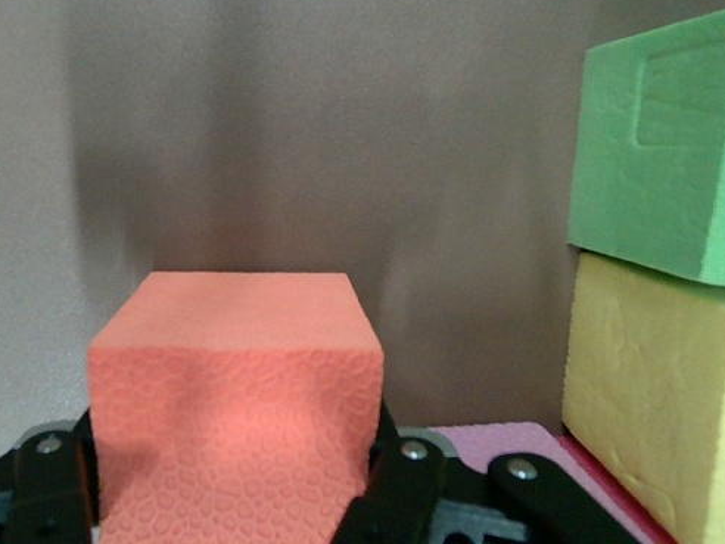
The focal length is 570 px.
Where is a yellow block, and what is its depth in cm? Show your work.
Pixel: (656, 360)
Edge pixels: (655, 272), (655, 516)
Size in pixels = 516 - 272 = 244 px
True size ~ 6.1 cm
Distance from the camera = focal length * true size / size in pixels = 570 * 6.1 / 244 = 14.2 cm
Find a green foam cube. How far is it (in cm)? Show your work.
Pixel: (660, 171)
Edge pixels: (657, 30), (657, 269)
Size in pixels = 269 - 30 = 239 px
True size ~ 5.9 cm
Distance from the camera = focal length * true size / size in pixels = 570 * 5.9 / 239 = 14.1 cm
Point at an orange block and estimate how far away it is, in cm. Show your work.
Pixel: (235, 382)
Edge pixels: (92, 408), (377, 408)
Size in pixels = 377 - 92 = 285 px
True size ~ 5.8 cm
Distance from the camera = focal length * true size / size in pixels = 570 * 5.8 / 285 = 11.6 cm
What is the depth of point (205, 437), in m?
0.12
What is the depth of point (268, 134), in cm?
17.1
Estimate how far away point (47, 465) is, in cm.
10.7
